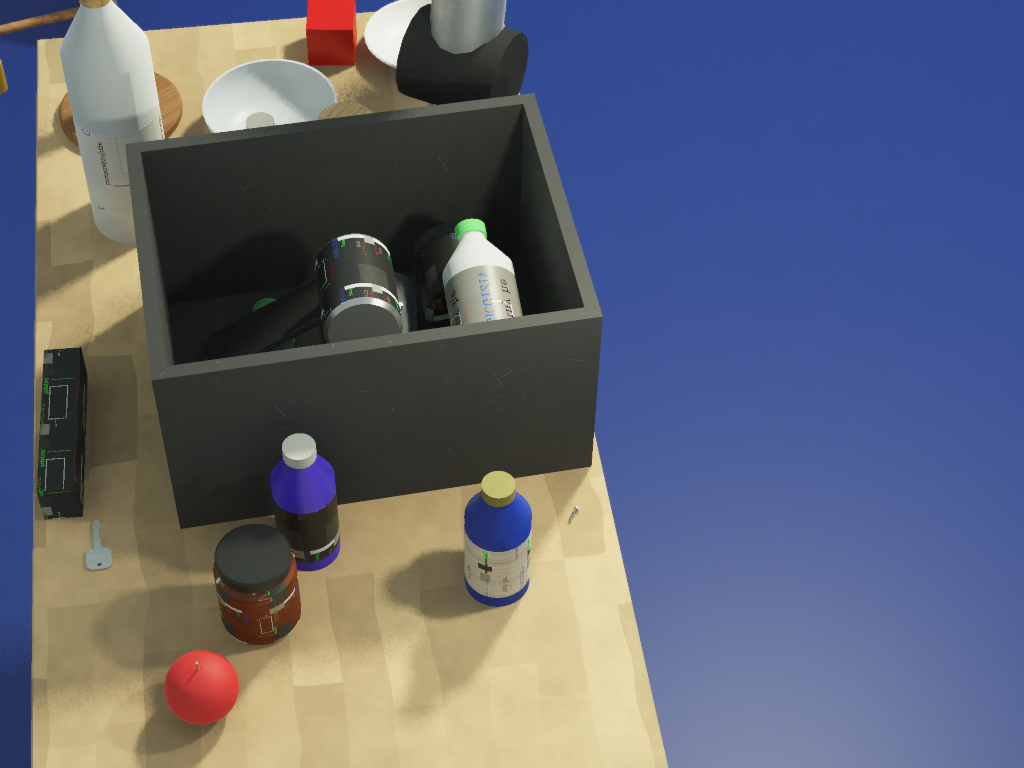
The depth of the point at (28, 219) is 3.43 m.
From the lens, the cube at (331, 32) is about 2.27 m away.
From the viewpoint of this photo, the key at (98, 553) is 1.86 m away.
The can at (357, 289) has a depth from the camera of 1.83 m.
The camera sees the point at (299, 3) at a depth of 3.81 m.
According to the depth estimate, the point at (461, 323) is 1.84 m from the camera.
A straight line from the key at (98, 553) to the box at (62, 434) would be 0.12 m long.
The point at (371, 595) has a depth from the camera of 1.84 m.
